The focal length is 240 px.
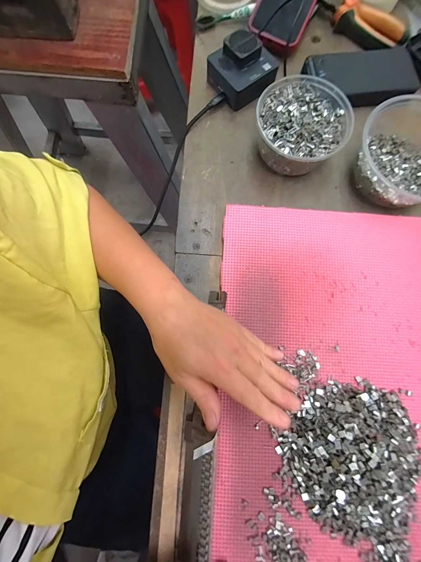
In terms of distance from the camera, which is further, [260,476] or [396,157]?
[396,157]

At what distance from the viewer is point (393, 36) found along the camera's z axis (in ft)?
1.237

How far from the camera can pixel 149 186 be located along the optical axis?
68.1 centimetres

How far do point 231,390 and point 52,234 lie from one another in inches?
8.76

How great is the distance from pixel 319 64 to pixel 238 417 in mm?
489

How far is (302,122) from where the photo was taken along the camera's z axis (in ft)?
0.929

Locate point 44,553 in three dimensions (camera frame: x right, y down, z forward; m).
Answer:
(-0.140, 0.231, 0.204)

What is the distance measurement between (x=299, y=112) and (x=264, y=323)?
0.828 ft

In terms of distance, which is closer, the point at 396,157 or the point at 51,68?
the point at 396,157

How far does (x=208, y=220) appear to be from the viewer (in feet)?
1.065

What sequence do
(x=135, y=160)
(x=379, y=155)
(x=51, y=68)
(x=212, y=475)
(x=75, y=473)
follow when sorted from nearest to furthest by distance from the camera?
(x=75, y=473), (x=212, y=475), (x=379, y=155), (x=51, y=68), (x=135, y=160)

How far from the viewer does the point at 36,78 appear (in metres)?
0.424

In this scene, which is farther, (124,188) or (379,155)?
(124,188)

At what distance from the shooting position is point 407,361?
282 millimetres

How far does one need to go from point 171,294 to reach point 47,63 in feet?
1.581

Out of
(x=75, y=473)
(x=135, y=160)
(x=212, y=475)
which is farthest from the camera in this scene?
(x=135, y=160)

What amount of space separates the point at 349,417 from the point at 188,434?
168 millimetres

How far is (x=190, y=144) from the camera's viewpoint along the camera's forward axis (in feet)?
1.125

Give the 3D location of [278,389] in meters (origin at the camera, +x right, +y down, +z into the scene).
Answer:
(0.065, 0.103, 0.230)

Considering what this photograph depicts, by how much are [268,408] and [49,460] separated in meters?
0.185

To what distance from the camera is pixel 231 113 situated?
13.93 inches

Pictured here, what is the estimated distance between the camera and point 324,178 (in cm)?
33.9

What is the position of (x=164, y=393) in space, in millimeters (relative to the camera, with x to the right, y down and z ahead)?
(-54, 132, 282)
